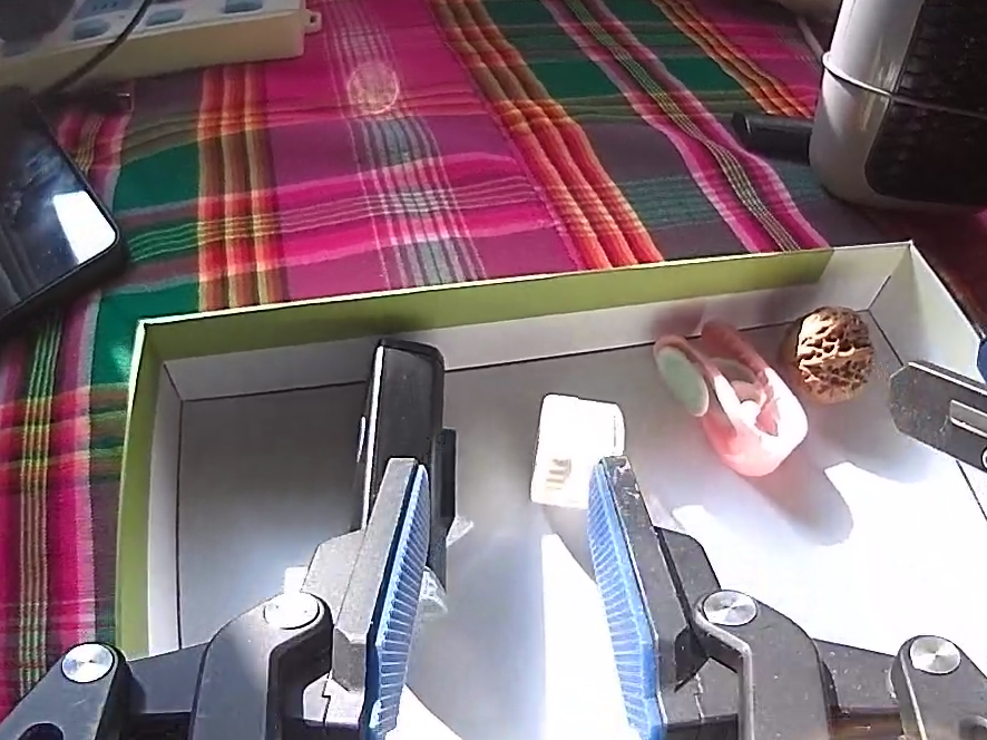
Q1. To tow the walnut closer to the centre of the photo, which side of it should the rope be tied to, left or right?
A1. left

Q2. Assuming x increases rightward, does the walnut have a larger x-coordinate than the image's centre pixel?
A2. yes

